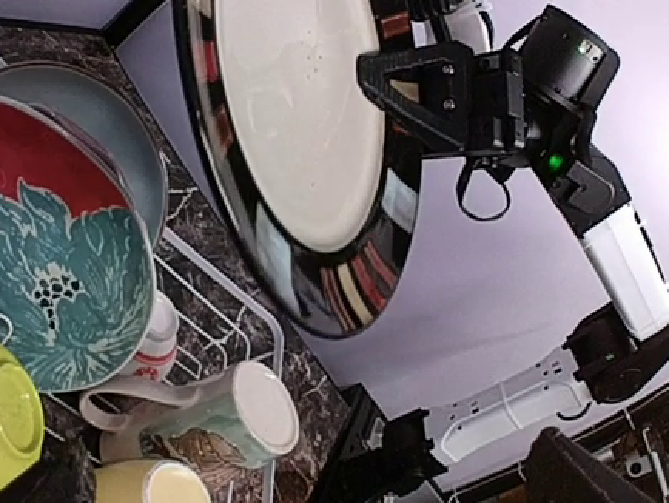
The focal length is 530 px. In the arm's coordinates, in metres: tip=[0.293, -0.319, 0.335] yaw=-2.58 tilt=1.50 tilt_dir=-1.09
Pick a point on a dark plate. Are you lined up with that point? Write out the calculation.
Dark plate: pixel (335, 292)
Going straight down, the gripper lands: left of the image
Offset right in the image ≈ 0.039 m
Offset up in the image ≈ 0.101 m
Image right, in the arm's axes = (cos(yaw), sin(yaw)) = (cos(-2.58), sin(-2.58)) = (-0.846, -0.533)
Image up, in the arm's axes = (-sin(yaw), cos(yaw)) = (0.533, -0.846)
Move = offset right × image right + offset up × image up = 0.039 × (-0.846, -0.533) + 0.101 × (0.533, -0.846) = (0.021, -0.106) m
Goal = tip + move = (0.293, -0.319) + (0.021, -0.106) = (0.314, -0.425) m
Distance to move = √(0.021² + (-0.106)²) = 0.108 m
Lined up (within 0.02 m)? 0.108 ≥ 0.02, so no
